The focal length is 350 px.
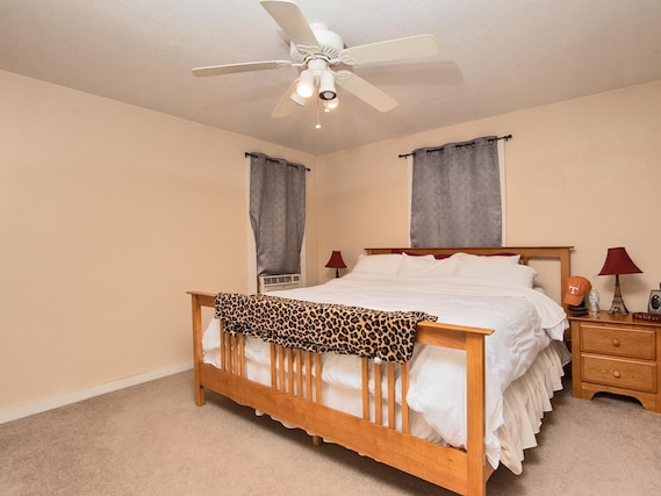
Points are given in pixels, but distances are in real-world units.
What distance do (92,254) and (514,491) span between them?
310cm

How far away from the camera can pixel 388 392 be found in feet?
4.97

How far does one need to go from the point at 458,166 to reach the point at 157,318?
123 inches

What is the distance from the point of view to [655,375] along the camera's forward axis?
215cm

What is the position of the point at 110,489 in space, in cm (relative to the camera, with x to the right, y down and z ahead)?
(-100, 111, 168)

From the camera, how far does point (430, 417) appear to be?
138cm

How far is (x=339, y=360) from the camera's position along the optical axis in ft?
5.69

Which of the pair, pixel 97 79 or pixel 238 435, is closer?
pixel 238 435

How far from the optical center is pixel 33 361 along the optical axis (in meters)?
2.54

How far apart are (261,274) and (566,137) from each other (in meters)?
3.18

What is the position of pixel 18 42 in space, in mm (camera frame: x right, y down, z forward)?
(-1783, -1177, 2114)

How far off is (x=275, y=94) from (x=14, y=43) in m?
1.55

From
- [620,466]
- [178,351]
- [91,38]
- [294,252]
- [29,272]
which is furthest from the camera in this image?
[294,252]

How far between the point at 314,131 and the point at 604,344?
10.1 feet

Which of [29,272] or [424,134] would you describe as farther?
[424,134]

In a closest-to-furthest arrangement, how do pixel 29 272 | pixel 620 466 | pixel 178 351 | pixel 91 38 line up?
pixel 620 466
pixel 91 38
pixel 29 272
pixel 178 351

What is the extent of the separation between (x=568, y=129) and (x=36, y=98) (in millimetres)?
4055

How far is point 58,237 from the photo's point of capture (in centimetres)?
266

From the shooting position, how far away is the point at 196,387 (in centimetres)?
249

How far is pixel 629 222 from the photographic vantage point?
2.63 meters

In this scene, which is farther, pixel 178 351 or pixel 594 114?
pixel 178 351

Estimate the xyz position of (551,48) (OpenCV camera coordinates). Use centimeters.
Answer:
(135, -122, 210)

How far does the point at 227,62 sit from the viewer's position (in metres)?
2.28
